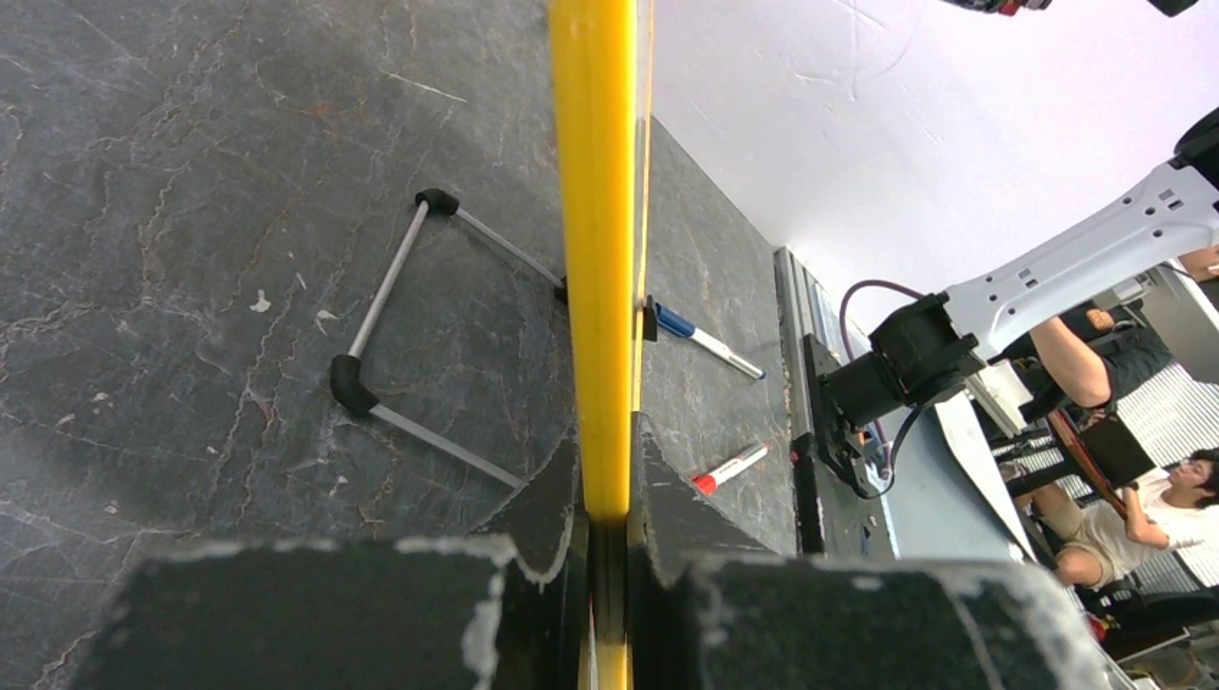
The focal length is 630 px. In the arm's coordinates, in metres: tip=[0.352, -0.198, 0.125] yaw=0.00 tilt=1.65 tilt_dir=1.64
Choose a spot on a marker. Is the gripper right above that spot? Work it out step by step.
Marker: at (674, 324)
Spot straight below the gripper: (388, 588)
Error right in the image ≈ 0.166 m
Error up in the image ≈ 0.256 m
Image right, in the arm's axes = (cos(yaw), sin(yaw)) = (cos(0.00), sin(0.00)) = (1.000, 0.000)
Image up, in the arm's axes = (-sin(yaw), cos(yaw)) = (0.000, 1.000)
Move = error right × image right + error up × image up = 0.166 × (1.000, 0.000) + 0.256 × (0.000, 1.000) = (0.166, 0.256) m
Target = tip + move = (0.352, -0.198) + (0.166, 0.256) = (0.518, 0.058) m
Length of the move = √(0.166² + 0.256²) = 0.305 m
Lined up (within 0.02 m)? 0.305 ≥ 0.02, so no
